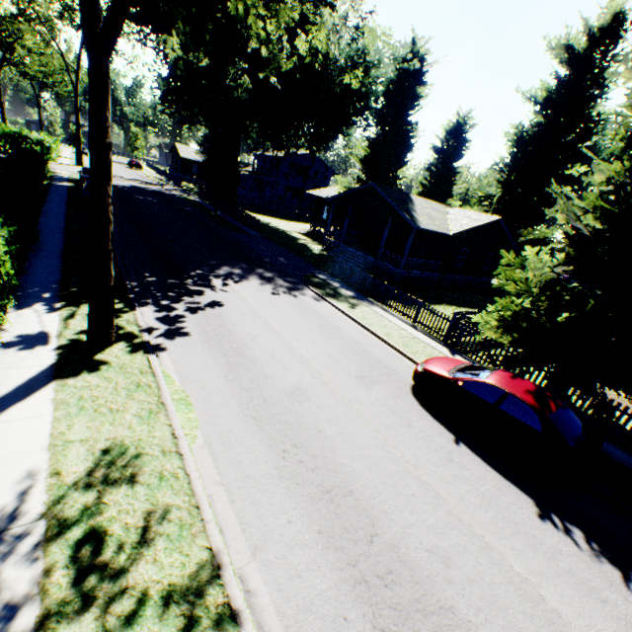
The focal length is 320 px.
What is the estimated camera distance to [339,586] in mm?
4695

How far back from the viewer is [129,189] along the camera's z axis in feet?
120

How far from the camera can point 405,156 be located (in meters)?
33.3

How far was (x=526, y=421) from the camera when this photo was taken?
805 cm

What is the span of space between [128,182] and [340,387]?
46001mm

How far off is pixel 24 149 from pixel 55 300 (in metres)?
26.2

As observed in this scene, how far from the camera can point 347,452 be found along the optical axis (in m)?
7.16

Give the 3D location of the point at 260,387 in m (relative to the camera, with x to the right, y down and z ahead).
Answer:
(-1.51, 1.94, 8.58)

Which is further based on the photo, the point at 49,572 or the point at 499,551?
the point at 499,551

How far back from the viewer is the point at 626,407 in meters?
10.1

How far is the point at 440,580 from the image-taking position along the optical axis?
16.8 ft

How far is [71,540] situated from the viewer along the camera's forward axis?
170 inches

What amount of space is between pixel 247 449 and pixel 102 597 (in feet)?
9.95

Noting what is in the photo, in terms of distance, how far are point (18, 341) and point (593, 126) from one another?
4092cm

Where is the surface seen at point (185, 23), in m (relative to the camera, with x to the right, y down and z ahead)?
(-10.73, -24.02, 25.92)

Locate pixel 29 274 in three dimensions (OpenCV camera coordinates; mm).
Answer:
(-10135, -1483, 11164)

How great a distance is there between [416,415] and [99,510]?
756 centimetres

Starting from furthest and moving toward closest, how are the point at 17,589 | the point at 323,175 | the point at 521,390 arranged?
the point at 323,175 > the point at 521,390 > the point at 17,589

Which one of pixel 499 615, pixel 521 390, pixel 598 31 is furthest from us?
pixel 598 31

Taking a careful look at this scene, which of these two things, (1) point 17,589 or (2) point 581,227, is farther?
(2) point 581,227

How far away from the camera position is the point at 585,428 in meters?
8.19

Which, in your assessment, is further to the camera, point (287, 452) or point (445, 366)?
point (445, 366)

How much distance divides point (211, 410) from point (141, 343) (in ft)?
10.8
